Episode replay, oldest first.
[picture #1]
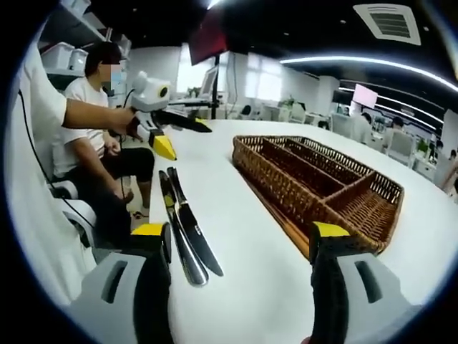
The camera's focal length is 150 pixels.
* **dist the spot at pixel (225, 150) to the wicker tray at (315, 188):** 276 mm
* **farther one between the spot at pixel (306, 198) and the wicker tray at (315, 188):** The wicker tray at (315, 188)
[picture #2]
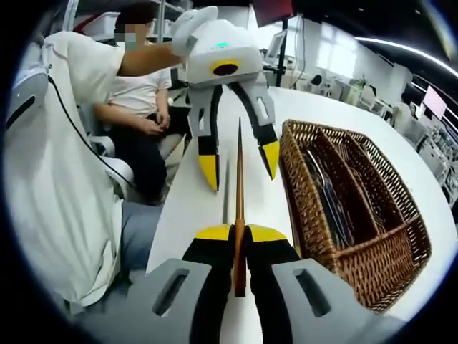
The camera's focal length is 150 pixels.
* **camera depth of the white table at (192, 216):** 181 mm
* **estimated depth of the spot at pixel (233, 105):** 482 mm
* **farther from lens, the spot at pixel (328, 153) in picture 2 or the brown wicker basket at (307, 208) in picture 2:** The spot at pixel (328, 153) in picture 2
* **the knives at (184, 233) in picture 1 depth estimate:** 157 mm
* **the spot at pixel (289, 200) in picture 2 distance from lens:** 208 mm
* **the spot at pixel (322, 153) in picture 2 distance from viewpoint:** 264 mm
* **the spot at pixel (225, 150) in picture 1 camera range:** 444 mm
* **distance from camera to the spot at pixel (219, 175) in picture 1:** 301 mm
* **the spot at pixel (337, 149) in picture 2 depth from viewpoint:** 288 mm
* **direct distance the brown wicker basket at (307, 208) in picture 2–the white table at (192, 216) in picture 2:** 143 mm
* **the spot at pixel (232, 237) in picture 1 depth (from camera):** 164 mm
